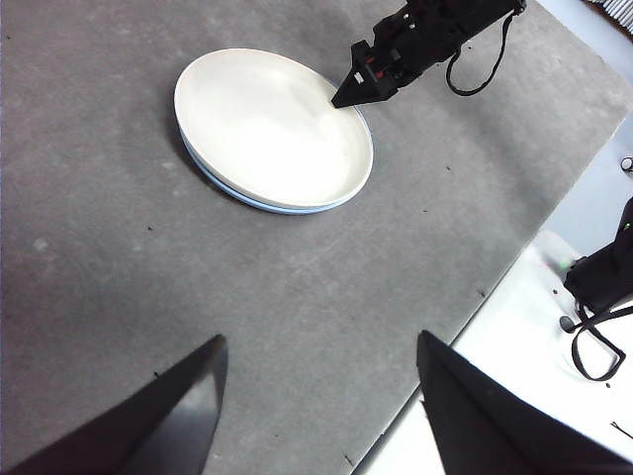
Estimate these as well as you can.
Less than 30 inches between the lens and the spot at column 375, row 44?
Yep

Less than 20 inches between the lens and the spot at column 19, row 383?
Yep

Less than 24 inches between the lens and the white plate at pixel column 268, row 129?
Yep

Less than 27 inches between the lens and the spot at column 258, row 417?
Yep

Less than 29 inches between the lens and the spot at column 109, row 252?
Yep

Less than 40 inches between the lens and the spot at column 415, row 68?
Yep

